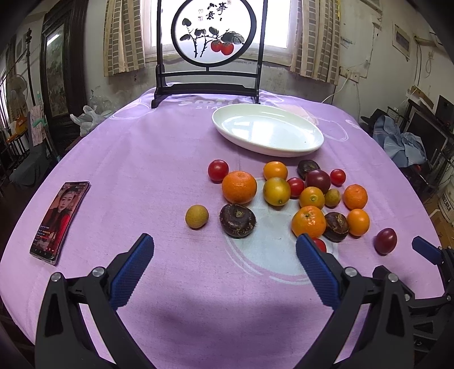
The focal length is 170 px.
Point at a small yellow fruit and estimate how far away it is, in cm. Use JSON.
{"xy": [196, 218], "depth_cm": 19.0}
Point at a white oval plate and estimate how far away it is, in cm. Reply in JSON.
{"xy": [265, 130], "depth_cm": 38.7}
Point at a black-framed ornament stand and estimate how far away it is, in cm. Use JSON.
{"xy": [163, 91], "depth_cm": 54.0}
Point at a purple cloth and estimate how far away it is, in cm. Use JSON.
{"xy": [208, 303], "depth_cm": 13.9}
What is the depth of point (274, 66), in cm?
93.3
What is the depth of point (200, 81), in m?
1.057
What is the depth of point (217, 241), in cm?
19.0
